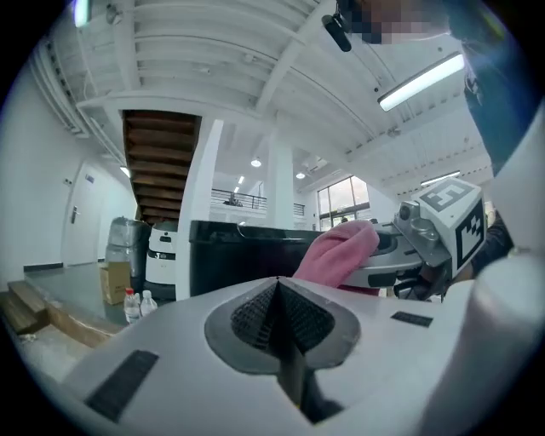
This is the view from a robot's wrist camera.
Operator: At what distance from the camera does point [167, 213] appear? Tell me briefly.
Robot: Close to 7.4 ft.
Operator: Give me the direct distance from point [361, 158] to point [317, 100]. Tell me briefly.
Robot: About 4.5 ft, straight-line.
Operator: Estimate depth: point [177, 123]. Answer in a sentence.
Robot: It's 4.3 ft away.
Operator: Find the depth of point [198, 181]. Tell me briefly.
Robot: Close to 3.9 ft.
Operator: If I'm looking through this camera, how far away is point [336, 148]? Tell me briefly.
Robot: About 6.9 ft from the camera.
